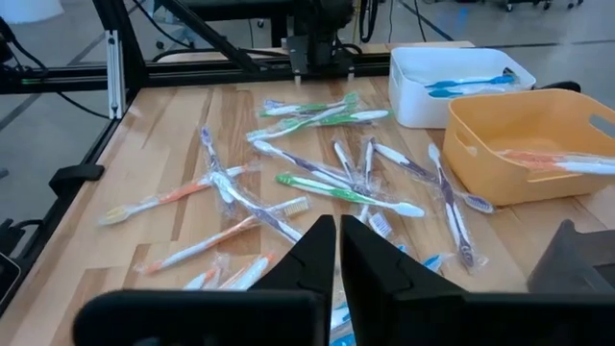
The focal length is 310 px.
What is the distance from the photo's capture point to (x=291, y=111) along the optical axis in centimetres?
53.0

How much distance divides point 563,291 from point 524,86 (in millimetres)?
318

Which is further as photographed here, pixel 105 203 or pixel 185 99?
pixel 185 99

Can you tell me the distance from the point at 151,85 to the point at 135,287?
443 millimetres

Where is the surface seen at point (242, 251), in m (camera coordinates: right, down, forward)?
(-0.068, 0.081, 0.329)

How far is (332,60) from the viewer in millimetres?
622

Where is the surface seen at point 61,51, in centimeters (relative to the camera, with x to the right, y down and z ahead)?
(-253.1, -126.9, 319.4)

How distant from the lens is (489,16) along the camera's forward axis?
3896 mm

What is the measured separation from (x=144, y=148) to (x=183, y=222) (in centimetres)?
17.3

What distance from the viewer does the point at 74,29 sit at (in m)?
3.69

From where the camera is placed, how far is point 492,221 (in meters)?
0.36

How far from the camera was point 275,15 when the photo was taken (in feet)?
3.07

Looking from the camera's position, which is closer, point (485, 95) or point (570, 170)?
point (570, 170)

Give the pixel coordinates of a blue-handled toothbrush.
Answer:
(445,93)

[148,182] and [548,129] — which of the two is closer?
[148,182]

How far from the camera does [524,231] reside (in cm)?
35.0

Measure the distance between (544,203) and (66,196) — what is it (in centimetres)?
59.5

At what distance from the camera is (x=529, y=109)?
0.44 metres
